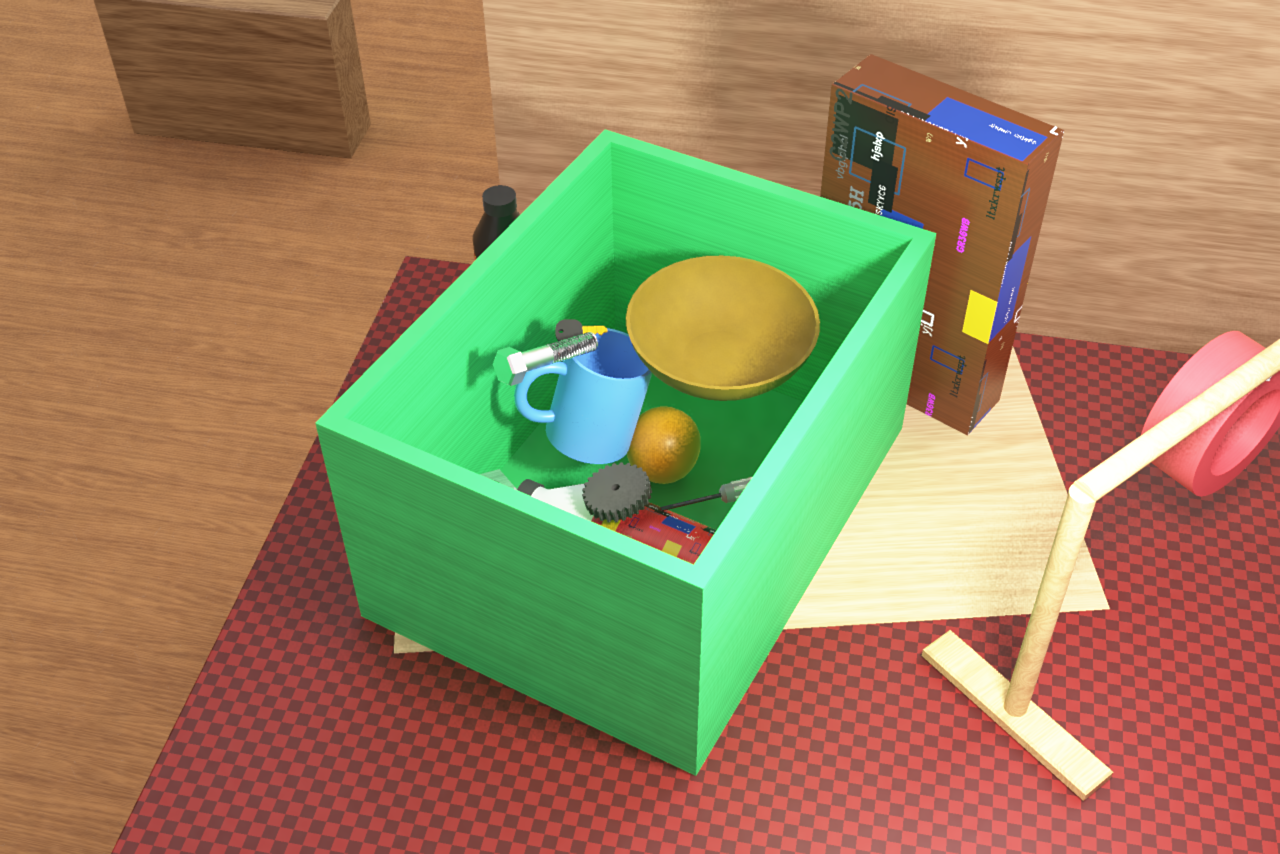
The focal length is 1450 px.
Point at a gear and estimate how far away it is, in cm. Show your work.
Position in the image: (617, 492)
Opposite edges: (585, 502), (649, 481)
Span in pixels = sqrt((649 - 585)**2 + (502 - 481)**2) = 67 px
True span ~ 5.2 cm
Distance = focal length * true span / span in pixels = 1450 * 5.2 / 67 = 112.5 cm
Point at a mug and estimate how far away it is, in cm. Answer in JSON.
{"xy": [592, 400], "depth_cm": 115.1}
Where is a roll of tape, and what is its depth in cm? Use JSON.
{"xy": [1204, 442], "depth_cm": 101.8}
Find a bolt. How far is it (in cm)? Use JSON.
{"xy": [525, 362], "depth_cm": 110.7}
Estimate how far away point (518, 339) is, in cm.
120.6
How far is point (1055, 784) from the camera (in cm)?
105.0
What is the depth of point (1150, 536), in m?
1.21
